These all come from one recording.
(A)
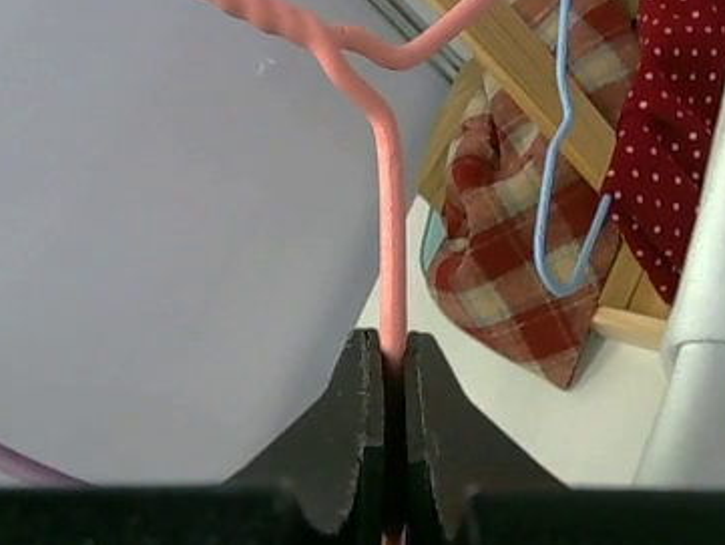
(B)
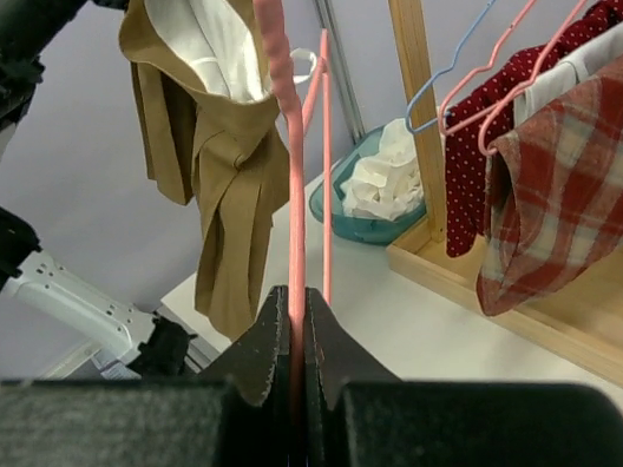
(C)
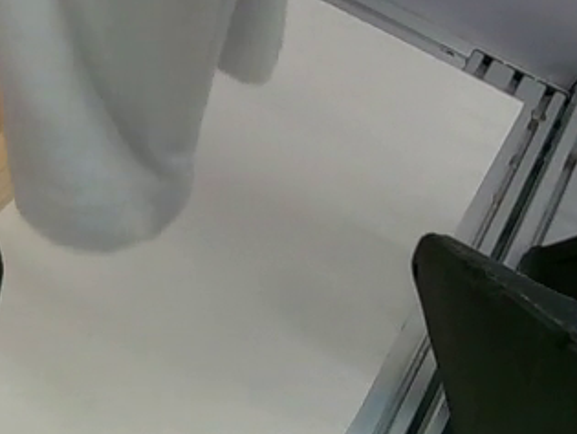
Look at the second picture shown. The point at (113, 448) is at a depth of 0.031 m.
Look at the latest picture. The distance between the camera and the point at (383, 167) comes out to 0.561 m.
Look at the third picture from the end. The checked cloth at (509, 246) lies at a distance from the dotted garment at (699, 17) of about 0.363 m.
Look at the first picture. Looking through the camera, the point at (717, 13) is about 0.398 m away.
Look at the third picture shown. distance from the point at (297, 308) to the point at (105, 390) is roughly 0.138 m
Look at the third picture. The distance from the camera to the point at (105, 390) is 0.448 m.
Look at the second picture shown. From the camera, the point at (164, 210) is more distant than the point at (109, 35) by 0.166 m.
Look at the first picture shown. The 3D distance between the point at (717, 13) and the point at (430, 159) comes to 0.558 m.
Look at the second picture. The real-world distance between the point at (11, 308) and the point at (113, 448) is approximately 0.962 m.
